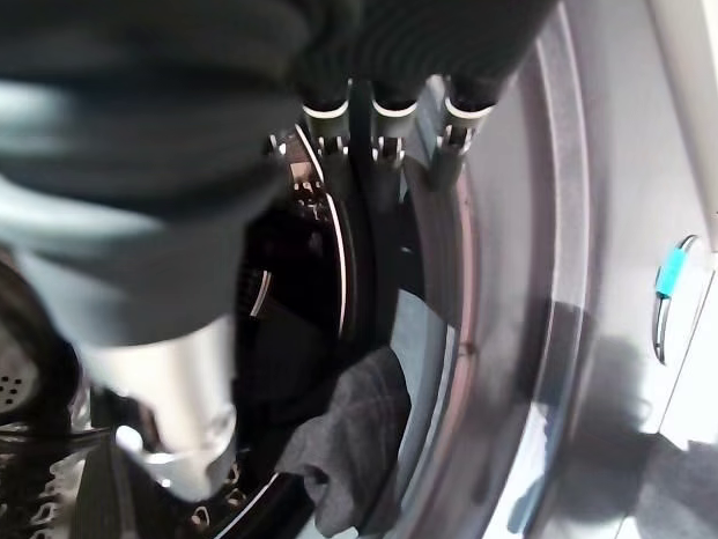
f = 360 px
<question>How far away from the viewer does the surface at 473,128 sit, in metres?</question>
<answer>It's roughly 0.121 metres from the lens.</answer>
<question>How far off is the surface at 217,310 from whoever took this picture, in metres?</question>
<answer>Close to 0.075 metres.</answer>
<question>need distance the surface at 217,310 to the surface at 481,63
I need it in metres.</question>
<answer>0.073 metres</answer>
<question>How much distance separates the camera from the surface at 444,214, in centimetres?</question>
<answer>Depth: 17.6 centimetres.</answer>
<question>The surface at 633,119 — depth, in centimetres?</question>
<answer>Somewhere near 22.1 centimetres.</answer>
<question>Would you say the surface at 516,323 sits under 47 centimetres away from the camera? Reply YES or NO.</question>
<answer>YES.</answer>
